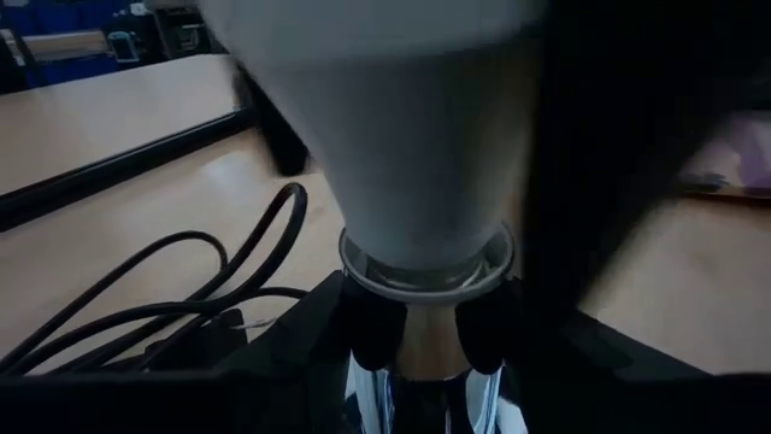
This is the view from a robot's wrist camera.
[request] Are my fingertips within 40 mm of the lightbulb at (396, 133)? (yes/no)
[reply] No.
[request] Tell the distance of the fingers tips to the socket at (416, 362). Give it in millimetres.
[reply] 26
